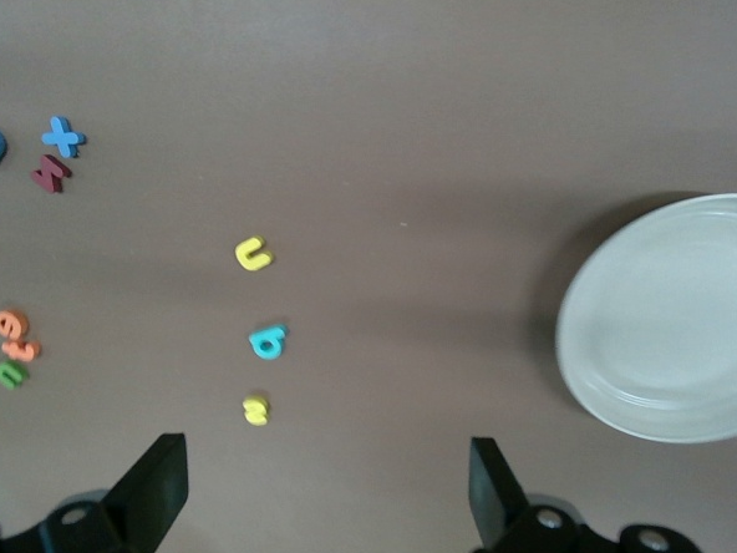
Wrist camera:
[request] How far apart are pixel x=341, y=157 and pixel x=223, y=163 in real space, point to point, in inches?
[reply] 3.6 in.
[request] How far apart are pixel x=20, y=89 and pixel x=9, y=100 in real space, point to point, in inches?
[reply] 0.5 in.
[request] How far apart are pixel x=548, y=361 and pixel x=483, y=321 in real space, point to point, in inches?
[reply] 2.5 in.
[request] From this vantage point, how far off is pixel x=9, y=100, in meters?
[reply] 0.362 m.
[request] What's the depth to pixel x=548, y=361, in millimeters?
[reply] 394 mm.
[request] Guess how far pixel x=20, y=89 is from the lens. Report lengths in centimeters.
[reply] 35.8 cm.
